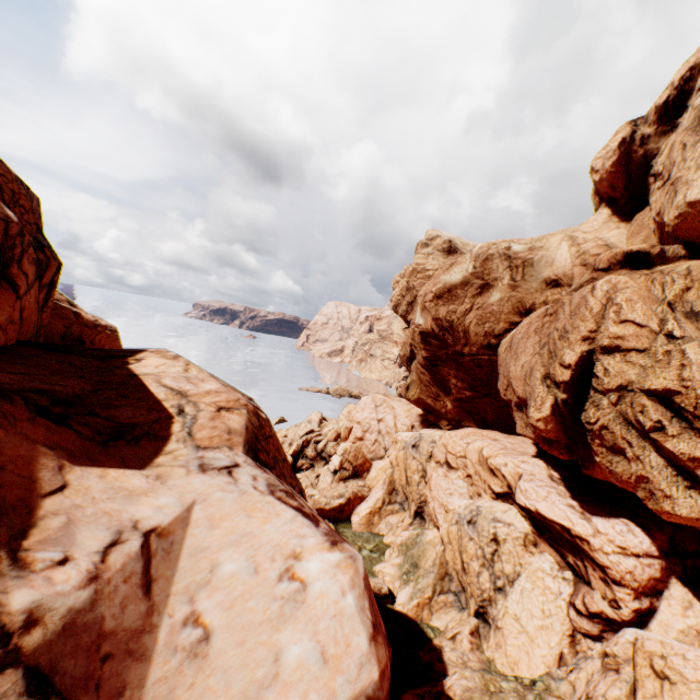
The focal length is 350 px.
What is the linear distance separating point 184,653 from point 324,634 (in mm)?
2658

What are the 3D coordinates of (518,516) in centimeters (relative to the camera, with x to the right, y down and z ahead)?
(952, 940, 1972)

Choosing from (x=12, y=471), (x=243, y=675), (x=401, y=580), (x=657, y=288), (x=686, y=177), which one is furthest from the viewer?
(x=401, y=580)

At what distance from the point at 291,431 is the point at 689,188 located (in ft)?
140

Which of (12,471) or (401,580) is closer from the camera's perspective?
(12,471)

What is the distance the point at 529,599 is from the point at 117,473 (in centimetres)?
1979

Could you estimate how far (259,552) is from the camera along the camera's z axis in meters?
8.28

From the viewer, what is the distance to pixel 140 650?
6059 mm

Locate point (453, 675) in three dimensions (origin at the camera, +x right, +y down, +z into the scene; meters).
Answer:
(4.17, 13.13, 14.12)

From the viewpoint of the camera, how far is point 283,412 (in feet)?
214

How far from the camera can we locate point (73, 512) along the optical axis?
7113mm

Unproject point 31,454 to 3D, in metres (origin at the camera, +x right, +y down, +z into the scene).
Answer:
(-6.97, 2.28, 7.65)

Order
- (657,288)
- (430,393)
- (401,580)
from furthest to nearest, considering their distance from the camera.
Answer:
(430,393), (401,580), (657,288)

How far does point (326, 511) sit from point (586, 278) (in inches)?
1068

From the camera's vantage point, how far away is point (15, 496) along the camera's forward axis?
6734mm

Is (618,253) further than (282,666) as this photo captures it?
Yes

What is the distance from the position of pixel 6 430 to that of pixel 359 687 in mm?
9048

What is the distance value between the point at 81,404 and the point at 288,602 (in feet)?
26.4

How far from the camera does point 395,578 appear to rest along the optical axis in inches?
940

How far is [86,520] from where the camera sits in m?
7.07

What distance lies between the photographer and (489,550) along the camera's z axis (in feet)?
63.8

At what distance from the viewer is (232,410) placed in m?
13.1
